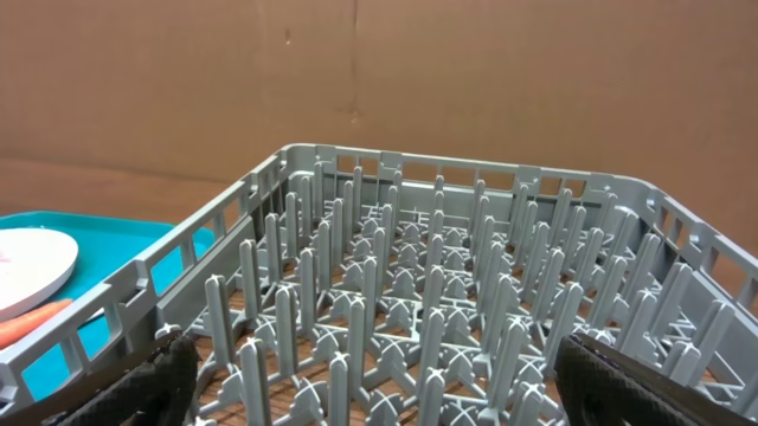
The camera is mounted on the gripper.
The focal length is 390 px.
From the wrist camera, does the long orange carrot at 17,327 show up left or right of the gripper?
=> left
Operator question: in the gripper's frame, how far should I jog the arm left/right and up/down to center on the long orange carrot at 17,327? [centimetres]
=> 29.6 centimetres left, then 14.5 centimetres down
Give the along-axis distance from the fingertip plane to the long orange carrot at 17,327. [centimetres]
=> 17.1 centimetres
